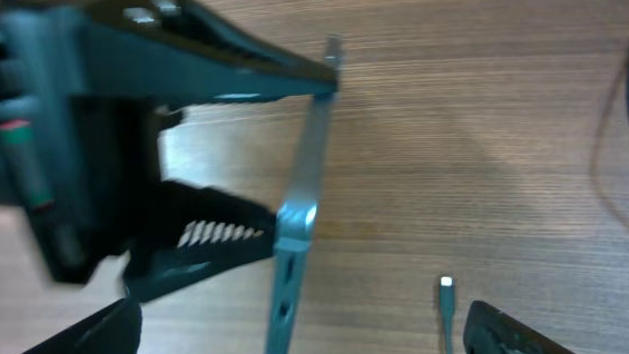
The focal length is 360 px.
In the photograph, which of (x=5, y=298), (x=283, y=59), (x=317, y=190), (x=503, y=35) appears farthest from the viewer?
(x=5, y=298)

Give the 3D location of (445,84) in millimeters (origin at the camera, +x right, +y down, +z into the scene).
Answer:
(115, -81, 320)

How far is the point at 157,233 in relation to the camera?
0.508 ft

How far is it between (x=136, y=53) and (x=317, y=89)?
0.05m

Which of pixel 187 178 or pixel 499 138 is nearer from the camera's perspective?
pixel 499 138

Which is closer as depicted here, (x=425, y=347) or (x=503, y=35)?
(x=425, y=347)

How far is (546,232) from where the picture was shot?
29.5 centimetres

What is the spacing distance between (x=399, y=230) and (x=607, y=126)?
0.615 feet

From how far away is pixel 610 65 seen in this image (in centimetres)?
30.5

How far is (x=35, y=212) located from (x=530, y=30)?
0.37 m

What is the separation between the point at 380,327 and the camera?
30.2 cm

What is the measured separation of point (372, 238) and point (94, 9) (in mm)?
265

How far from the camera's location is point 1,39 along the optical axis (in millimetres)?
90

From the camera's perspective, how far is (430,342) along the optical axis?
0.30 m

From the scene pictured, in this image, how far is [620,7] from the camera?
310 mm

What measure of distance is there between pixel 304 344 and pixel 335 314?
0.04 meters

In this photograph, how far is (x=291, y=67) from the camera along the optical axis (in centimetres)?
11.9

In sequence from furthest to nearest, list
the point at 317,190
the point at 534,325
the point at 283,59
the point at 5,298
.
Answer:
the point at 5,298
the point at 534,325
the point at 283,59
the point at 317,190

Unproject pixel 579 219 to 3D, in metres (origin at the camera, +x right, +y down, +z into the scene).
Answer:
(0.212, 0.035, 0.293)

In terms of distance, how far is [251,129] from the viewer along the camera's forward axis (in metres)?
0.34

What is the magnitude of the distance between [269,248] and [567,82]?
11.65 inches

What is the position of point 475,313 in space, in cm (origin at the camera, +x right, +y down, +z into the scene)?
(4.1, 3.5, 9.2)

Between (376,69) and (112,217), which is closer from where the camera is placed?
(112,217)
